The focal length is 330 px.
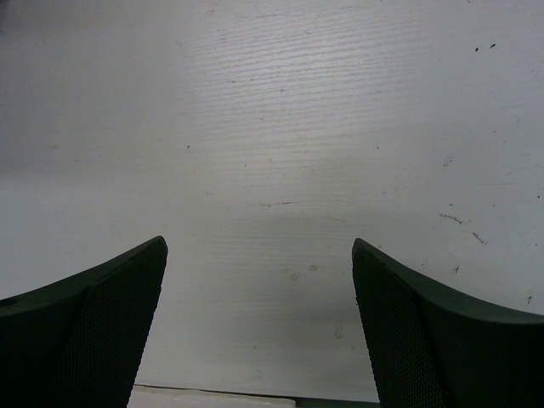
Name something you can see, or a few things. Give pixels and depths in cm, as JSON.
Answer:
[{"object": "white table", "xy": [272, 127], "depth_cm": 24.3}]

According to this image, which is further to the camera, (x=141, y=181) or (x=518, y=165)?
(x=141, y=181)

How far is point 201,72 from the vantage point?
24.7 cm

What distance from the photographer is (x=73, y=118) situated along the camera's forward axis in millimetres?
271

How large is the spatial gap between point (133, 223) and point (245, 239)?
0.096 m

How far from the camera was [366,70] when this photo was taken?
0.227m

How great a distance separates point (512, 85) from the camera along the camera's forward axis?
21.2 cm

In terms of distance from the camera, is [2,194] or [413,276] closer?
[413,276]

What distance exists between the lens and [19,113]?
279mm

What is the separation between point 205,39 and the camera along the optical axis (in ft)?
0.800

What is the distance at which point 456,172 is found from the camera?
224 mm

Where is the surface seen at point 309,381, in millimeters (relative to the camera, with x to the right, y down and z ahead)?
(30, 136, 262)

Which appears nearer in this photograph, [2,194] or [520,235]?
[520,235]

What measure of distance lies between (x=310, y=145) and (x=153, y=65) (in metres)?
0.136

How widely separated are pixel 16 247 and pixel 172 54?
0.726 ft

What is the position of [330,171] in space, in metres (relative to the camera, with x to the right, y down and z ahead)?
(0.042, -0.027, 0.239)

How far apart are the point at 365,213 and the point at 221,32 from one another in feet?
0.552

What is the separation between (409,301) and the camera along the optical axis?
0.086m
